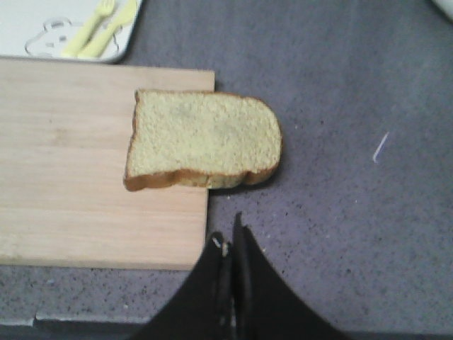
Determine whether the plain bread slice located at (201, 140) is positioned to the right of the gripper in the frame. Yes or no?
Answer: No.
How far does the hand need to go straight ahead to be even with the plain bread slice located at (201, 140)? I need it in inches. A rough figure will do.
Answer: 8 inches.
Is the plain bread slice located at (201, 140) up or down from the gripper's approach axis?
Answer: Down.
